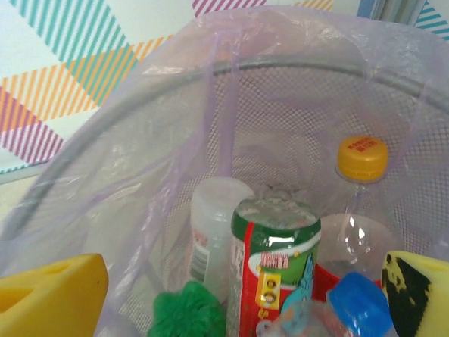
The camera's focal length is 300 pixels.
Q: If a sonar at the camera pinged, whose echo would come back first, the blue cap near 363,303 or the green bottle near 185,314? Format: JSON
A: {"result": "the blue cap"}
Q: Looking at this photo, which side of the green bottle near 185,314 holds the yellow-capped bottle near 362,159, right or left? Format: JSON
A: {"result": "right"}
Q: Which of the green bottle near 185,314 or the yellow-capped bottle near 362,159 survives longer if the picture is cropped upward from its bottom? Format: JSON
A: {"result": "the yellow-capped bottle"}
Q: A person facing toward the camera: which side of the blue cap near 363,303 is the green bottle near 185,314 on for them, right or left? Format: JSON
A: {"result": "right"}
Q: After mirroring the image top-to-bottom, is the blue cap near 363,303 on the left or right side? Format: JSON
A: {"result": "right"}
Q: If the photo were mistakenly rotated 180 degrees and then flipped top-to-bottom, which side of centre would the yellow-capped bottle near 362,159 be on, left or right? Format: JSON
A: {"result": "left"}
